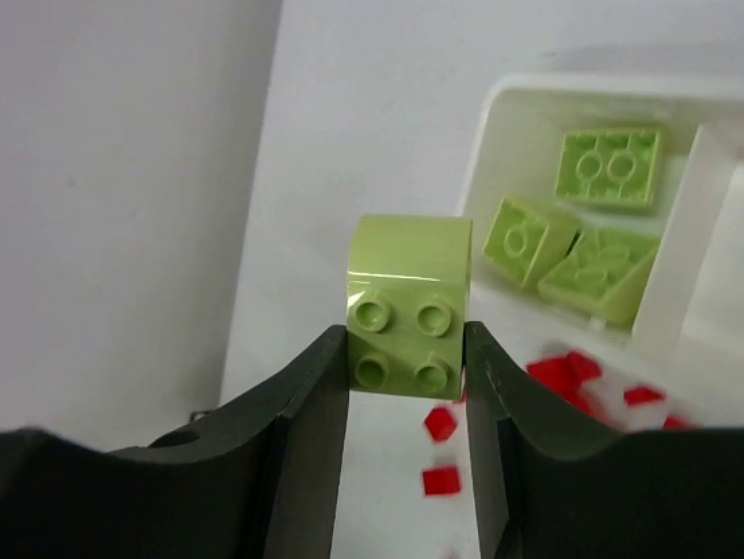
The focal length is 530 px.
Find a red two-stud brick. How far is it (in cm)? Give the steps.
Location: (441, 423)
Edges: (431, 409), (449, 437)
Apparent size = sqrt((449 - 431)^2 + (437 - 409)^2) = 33 px
Actual size ≈ 2.0 cm
Distance = focal length * actual size / apparent size = 530 * 2.0 / 33 = 32.1 cm
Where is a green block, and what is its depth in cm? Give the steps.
Location: (407, 272)
Edges: (403, 395), (411, 216)
Apparent size = sqrt((411 - 403)^2 + (395 - 216)^2) = 179 px
Actual size ≈ 4.9 cm
Distance = focal length * actual size / apparent size = 530 * 4.9 / 179 = 14.5 cm
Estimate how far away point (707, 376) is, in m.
0.216
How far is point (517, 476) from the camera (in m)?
0.063
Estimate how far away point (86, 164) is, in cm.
56.9
